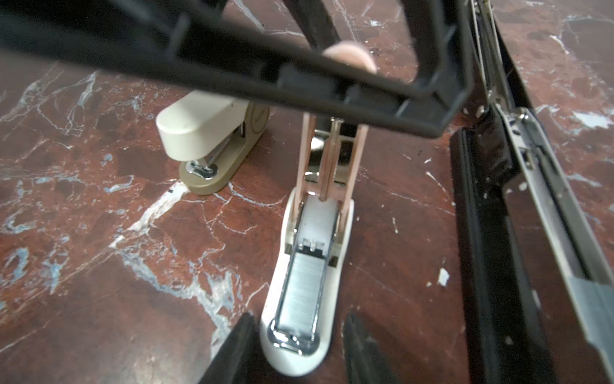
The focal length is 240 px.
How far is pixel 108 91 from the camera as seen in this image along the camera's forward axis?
0.175 meters

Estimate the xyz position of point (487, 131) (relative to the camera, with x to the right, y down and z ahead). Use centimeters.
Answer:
(9.2, -2.9, 12.8)

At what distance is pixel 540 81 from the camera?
0.613 feet

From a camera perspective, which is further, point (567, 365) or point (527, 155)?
point (527, 155)

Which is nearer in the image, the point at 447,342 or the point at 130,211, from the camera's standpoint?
the point at 447,342

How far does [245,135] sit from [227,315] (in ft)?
0.287

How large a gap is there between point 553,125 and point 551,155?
7.9 centimetres

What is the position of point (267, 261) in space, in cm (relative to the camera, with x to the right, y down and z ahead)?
(-1.9, 3.1, 11.4)

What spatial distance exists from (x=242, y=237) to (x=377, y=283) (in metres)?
0.066

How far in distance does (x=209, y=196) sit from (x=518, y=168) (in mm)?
146

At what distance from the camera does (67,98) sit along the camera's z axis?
171 millimetres

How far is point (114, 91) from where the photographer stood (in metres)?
0.175

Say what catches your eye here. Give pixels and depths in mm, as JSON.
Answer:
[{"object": "beige stapler", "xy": [200, 126], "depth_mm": 104}]

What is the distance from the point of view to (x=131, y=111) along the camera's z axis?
0.540 feet

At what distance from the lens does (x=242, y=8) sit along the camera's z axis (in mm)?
242

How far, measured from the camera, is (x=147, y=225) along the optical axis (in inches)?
4.81

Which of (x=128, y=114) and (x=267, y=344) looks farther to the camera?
(x=128, y=114)

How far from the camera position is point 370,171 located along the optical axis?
0.142 m
